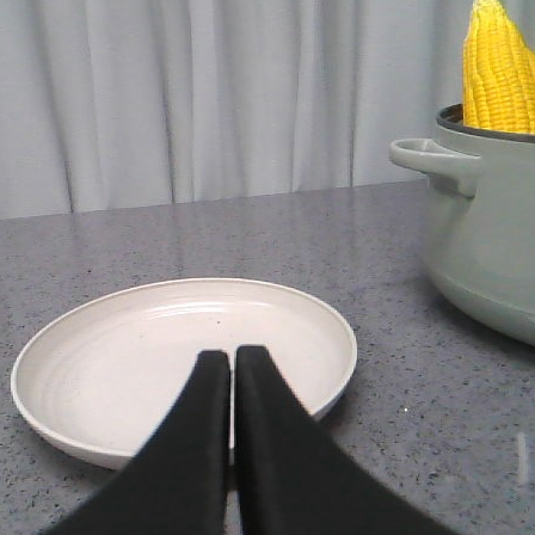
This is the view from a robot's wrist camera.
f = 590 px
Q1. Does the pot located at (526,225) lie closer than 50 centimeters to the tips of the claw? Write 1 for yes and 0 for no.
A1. 1

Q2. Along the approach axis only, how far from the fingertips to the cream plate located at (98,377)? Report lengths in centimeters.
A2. 20.2

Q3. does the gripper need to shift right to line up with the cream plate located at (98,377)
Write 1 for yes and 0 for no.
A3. 0

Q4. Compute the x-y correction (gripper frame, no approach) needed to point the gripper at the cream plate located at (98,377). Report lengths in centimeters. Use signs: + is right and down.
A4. [-7.5, 13.6]

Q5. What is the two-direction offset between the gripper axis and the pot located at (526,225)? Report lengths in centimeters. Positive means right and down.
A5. [16.6, 4.0]

